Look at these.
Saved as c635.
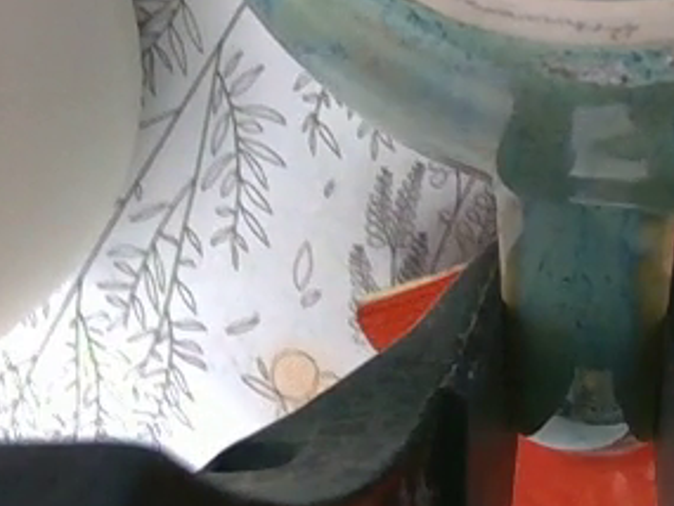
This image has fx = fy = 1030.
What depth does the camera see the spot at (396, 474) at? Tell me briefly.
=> About 70mm.
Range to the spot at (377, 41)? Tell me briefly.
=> Depth: 97mm.
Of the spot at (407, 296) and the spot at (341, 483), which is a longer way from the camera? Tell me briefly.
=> Probably the spot at (407, 296).
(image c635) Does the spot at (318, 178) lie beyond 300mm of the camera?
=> no
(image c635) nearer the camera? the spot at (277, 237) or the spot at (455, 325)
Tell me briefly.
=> The spot at (455, 325), by the look of it.
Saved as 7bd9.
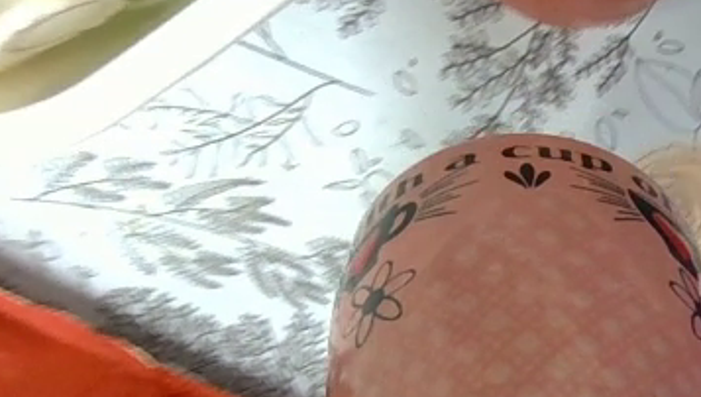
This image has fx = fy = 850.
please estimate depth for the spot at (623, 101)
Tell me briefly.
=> 229mm, roughly.
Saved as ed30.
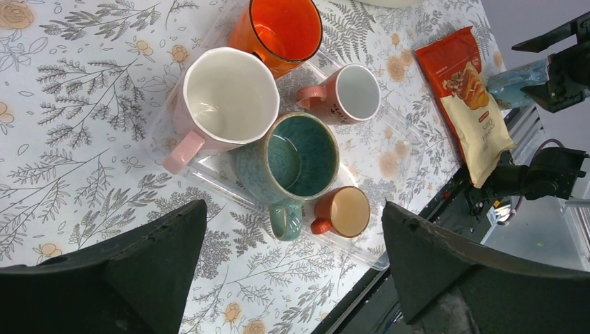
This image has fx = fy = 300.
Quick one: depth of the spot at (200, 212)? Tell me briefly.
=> Looks like 139mm.
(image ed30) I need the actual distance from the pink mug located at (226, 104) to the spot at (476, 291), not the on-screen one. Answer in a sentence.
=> It comes to 307mm.
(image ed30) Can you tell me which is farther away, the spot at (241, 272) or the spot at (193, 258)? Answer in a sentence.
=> The spot at (241, 272) is farther.
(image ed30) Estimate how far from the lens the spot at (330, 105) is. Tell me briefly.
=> Roughly 347mm.
